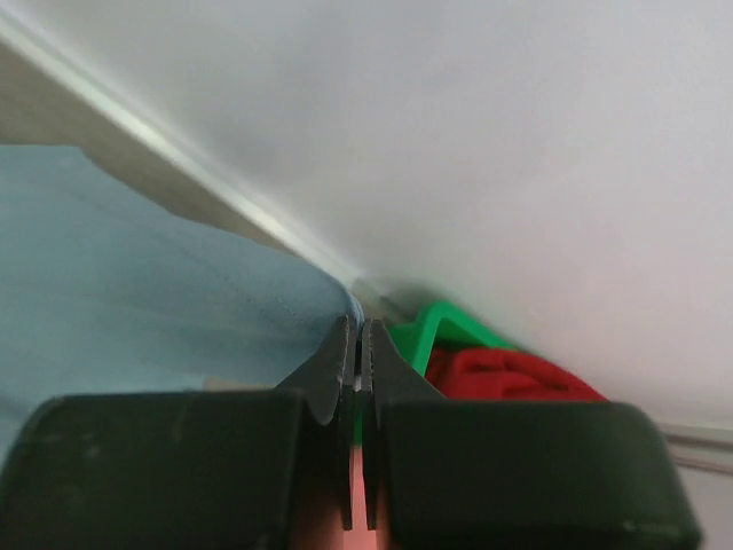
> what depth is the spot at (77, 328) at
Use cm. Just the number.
24.4
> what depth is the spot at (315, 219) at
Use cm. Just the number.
30.1
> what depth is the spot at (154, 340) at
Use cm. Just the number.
25.9
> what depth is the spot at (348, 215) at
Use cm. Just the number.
28.4
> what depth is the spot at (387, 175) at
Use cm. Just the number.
24.0
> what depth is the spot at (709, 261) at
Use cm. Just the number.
21.1
